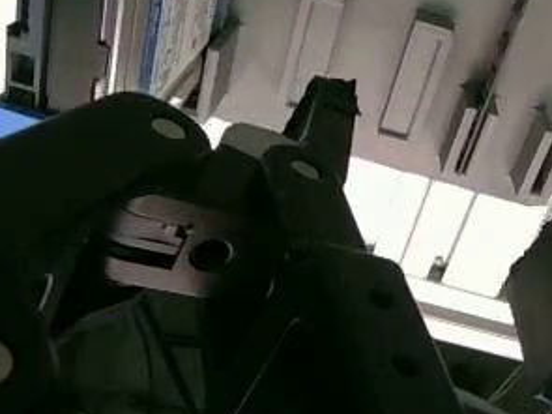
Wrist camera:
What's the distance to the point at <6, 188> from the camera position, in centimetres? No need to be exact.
9 cm
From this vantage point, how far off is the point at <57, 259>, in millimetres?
85 mm
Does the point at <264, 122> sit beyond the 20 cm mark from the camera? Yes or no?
yes
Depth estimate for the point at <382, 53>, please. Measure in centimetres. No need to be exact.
32 cm
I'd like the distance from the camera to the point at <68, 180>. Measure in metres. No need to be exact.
0.09 m
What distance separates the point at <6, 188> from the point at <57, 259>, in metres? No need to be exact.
0.01 m
